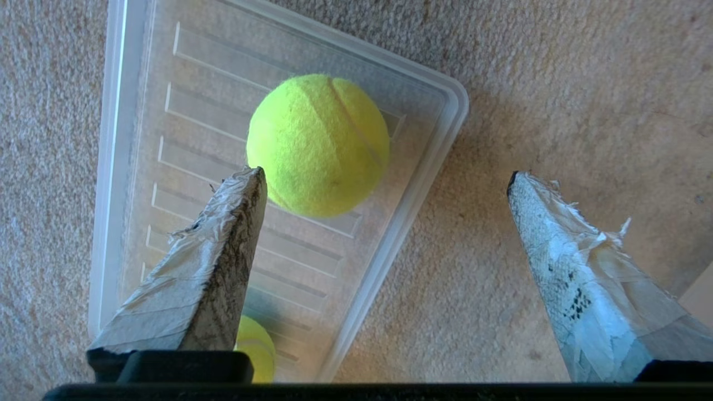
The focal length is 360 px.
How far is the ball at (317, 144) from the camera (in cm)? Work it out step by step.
True size ≈ 6.1 cm
Opposite edges: (271, 91), (364, 199)
Size in pixels = √((364 − 271)² + (199 − 91)²) = 143 px
Distance from the camera = focal length × true size / size in pixels = 360 × 6.1 / 143 = 15.4 cm
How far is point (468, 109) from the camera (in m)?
0.189
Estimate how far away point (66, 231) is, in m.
0.259
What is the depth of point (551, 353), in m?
0.239
